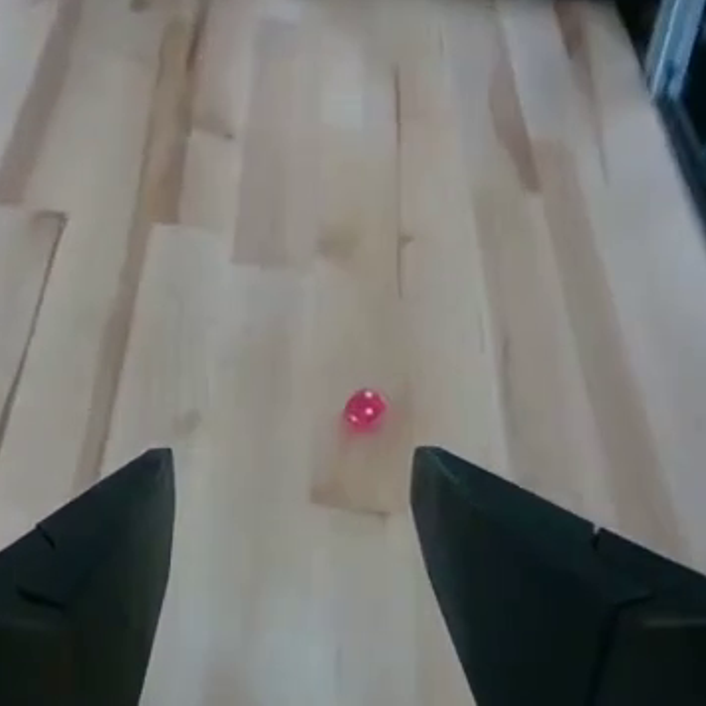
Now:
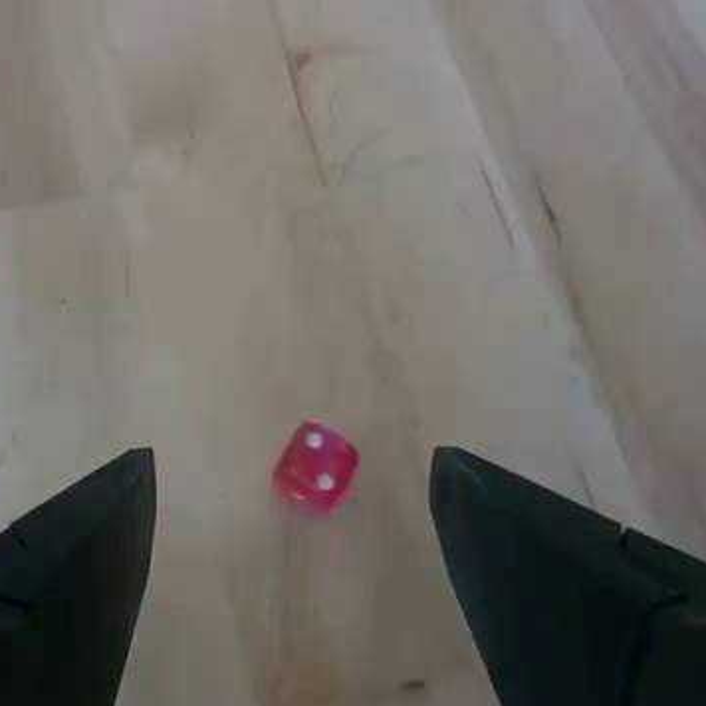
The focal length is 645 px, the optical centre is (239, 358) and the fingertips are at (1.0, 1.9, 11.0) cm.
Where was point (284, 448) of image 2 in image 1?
[351, 396]
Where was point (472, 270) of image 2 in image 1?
[460, 354]
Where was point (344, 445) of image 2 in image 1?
[381, 400]
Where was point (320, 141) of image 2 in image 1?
[404, 281]
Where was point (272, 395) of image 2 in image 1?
[352, 376]
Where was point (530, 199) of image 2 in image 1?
[498, 331]
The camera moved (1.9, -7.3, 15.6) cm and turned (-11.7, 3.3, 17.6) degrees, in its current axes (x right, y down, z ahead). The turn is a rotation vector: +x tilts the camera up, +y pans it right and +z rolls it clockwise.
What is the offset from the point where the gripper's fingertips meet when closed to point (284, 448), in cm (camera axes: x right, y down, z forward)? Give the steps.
In image 1: (351, 396)
Lens distortion: small
Without the rotation = (351, 396) rotated by (11.7, -3.3, -17.6) degrees = (301, 235)
Shift in y = 235 - 448 = -213 px
Pixels from centre = 235 - 358 = -123 px
Depth = (focal length × move down - pixels from centre × move ahead) / shift = (645 × (-7.3) - (-123) × 15.6) / (-213) = (-4708.5 - (-1918.8)) / (-213) = -2789.7 / (-213) = 13.1 cm
Right of the camera = (x - centre x) × depth / focal length = (284 - 239) × 13.1 / 645 = 0.9 cm
Down from the camera = (y - centre y) × depth / focal length = (448 - 358) × 13.1 / 645 = 1.8 cm
From the fingertips = (right, down, depth) - fingertips = (0.9, 1.8, 13.1) - (1.0, 1.9, 11.0) = (-0.1, -0.1, 2.1) cm
Between the fingers? no
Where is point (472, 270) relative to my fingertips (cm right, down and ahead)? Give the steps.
In image 1: (460, 354)
Lens distortion: small
Without the rotation = (460, 354) rotated by (11.7, -3.3, -17.6) degrees = (394, 161)
Shift in y = 161 - 270 = -109 px
Pixels from centre = 161 - 358 = -197 px
Depth = (focal length × move down - pixels from centre × move ahead) / shift = (645 × (-7.3) - (-197) × 15.6) / (-109) = (-4708.5 - (-3073.2)) / (-109) = -1635.3 / (-109) = 15.0 cm
Right of the camera = (x - centre x) × depth / focal length = (472 - 239) × 15.0 / 645 = 5.4 cm
Down from the camera = (y - centre y) × depth / focal length = (270 - 358) × 15.0 / 645 = -2.0 cm
From the fingertips = (right, down, depth) - fingertips = (5.4, -2.0, 15.0) - (1.0, 1.9, 11.0) = (4.4, -3.9, 4.0) cm
Between the fingers? no
